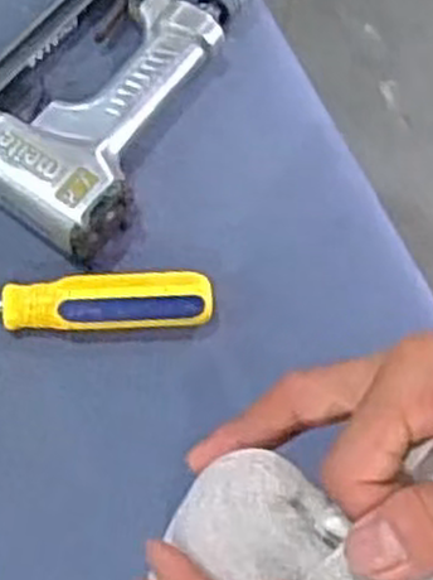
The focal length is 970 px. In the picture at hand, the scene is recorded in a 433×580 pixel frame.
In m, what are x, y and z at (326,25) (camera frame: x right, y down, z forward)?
(0.174, -0.415, 1.518)

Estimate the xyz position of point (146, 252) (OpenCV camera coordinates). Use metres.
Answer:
(-0.040, -0.021, 0.559)

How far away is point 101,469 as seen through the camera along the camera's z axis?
507mm

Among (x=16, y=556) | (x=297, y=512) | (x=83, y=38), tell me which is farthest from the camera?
(x=83, y=38)

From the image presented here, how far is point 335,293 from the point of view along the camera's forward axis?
574 millimetres

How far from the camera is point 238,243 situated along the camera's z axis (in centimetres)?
57.3

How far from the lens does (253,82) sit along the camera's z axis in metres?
0.617

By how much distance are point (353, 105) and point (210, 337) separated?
100.6 cm

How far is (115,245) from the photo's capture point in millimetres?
558

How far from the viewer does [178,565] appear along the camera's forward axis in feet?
1.212

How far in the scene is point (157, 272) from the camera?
1.749 feet

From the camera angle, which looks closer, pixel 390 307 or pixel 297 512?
pixel 297 512

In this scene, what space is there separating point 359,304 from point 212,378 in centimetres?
9.9

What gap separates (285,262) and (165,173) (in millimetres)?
87

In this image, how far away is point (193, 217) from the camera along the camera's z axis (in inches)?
22.41

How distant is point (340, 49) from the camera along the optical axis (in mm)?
1512

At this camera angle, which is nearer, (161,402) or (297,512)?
(297,512)

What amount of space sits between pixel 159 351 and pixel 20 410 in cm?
8.2

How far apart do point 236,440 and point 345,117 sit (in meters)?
1.161

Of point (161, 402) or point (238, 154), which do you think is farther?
point (238, 154)

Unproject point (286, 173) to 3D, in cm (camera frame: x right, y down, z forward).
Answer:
(4.3, -7.2, 60.4)

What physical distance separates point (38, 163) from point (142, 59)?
0.321ft

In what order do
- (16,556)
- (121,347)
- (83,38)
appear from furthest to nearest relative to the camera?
(83,38) → (121,347) → (16,556)
